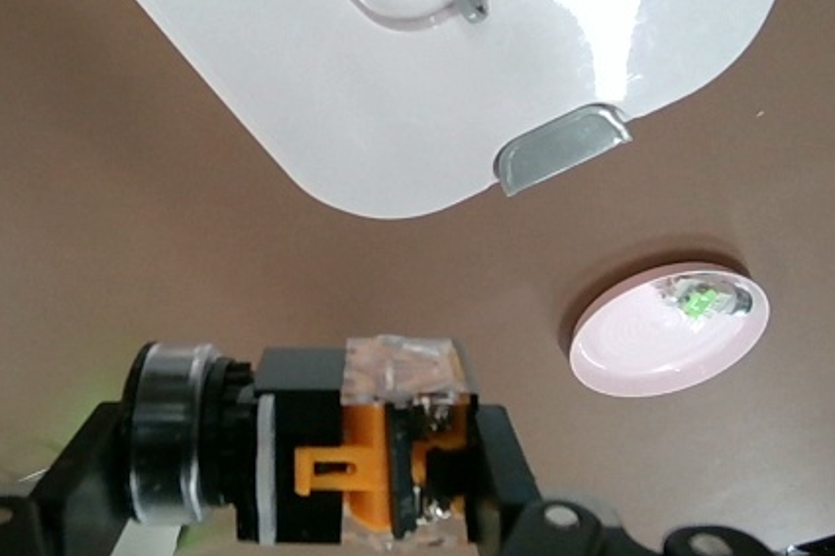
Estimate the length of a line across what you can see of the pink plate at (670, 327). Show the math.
Real size ≈ 18.3 cm
Opposite edges: (570, 356), (767, 300)
Size in the image = sqrt((767 - 570)^2 + (356 - 300)^2) = 205 px
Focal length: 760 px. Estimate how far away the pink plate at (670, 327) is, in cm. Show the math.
Distance = focal length * real size / size in the image = 760 * 18.3 / 205 = 67.8 cm
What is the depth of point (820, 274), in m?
0.70
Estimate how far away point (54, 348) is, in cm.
67.0
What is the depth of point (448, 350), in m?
0.16
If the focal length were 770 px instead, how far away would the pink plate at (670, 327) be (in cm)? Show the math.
Distance = focal length * real size / size in the image = 770 * 18.3 / 205 = 68.7 cm
